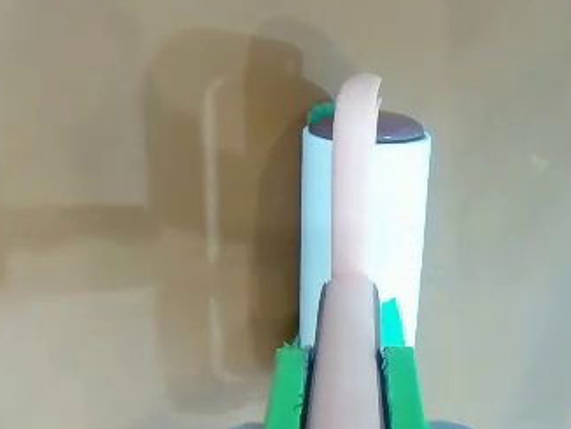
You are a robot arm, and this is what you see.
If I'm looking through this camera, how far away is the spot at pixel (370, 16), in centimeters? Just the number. 23.6
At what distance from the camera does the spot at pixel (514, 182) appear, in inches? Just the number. 14.1
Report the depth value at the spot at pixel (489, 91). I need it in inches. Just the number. 12.3
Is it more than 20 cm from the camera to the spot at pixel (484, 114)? yes
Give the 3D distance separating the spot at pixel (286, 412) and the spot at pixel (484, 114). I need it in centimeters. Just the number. 23.8
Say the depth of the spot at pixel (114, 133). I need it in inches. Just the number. 6.9
